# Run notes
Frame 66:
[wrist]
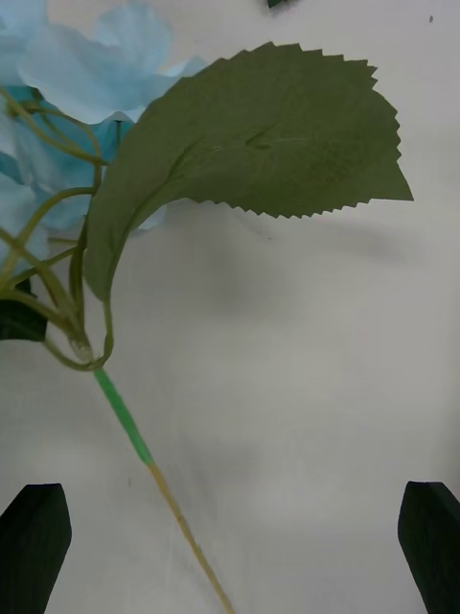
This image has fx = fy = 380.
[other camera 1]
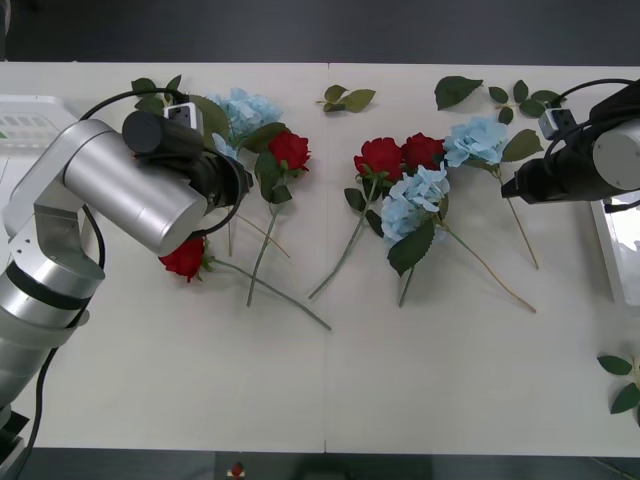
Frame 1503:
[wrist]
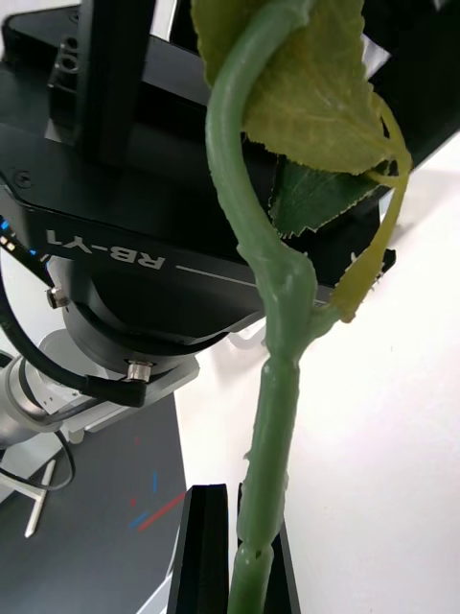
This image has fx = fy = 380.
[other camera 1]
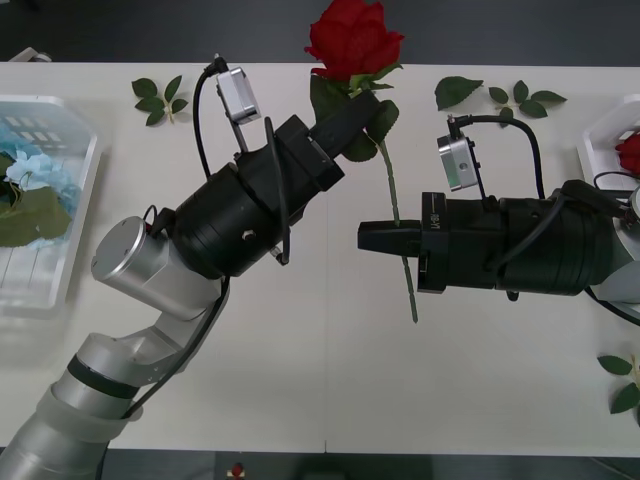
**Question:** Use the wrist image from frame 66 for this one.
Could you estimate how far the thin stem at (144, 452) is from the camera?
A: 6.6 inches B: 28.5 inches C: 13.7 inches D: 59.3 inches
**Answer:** A

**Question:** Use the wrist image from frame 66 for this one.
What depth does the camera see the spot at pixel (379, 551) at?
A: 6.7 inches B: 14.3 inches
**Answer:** A

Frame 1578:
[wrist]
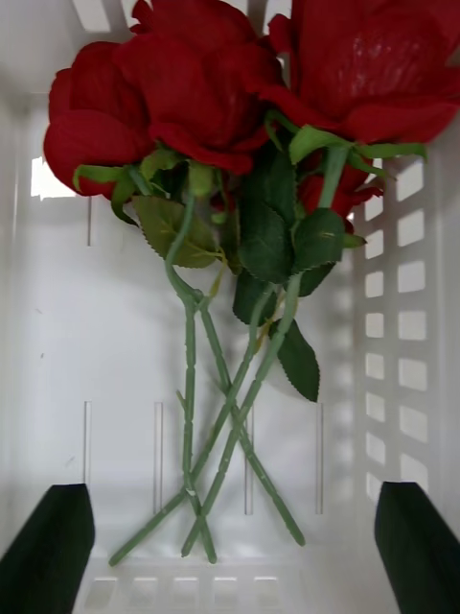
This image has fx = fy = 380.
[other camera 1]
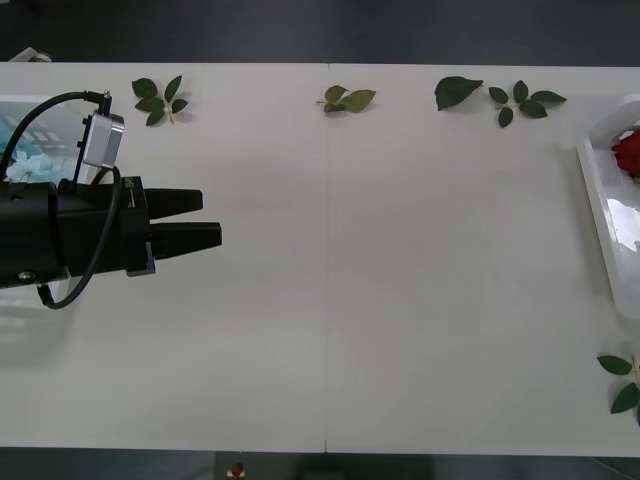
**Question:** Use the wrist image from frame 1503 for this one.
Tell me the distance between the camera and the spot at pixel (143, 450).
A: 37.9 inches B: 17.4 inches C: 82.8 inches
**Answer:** C

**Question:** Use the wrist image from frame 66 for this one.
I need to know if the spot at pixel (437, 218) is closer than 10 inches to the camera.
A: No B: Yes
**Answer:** B

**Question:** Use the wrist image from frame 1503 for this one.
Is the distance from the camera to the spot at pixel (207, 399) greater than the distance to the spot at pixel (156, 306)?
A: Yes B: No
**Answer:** A

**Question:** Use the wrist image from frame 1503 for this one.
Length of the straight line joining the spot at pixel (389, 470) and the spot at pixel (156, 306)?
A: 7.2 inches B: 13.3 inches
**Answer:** B

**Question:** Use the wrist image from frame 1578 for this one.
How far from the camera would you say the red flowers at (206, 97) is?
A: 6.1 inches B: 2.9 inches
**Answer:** A

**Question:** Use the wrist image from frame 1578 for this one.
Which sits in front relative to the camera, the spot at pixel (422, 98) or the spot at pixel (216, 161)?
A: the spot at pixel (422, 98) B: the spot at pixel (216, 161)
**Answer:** A

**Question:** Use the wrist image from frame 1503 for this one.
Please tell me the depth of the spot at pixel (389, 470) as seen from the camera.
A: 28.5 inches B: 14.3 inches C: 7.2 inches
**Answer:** B

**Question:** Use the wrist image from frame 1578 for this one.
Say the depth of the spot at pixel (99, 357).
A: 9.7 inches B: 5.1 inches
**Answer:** A

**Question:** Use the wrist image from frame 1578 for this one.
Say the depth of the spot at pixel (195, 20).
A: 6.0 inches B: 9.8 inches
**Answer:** A

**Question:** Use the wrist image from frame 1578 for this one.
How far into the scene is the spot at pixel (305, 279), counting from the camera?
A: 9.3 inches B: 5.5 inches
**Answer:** A

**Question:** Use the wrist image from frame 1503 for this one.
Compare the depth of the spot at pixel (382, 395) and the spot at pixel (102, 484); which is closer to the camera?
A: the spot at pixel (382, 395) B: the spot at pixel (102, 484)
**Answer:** A

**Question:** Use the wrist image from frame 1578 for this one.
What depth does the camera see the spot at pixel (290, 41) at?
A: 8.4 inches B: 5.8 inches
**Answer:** B

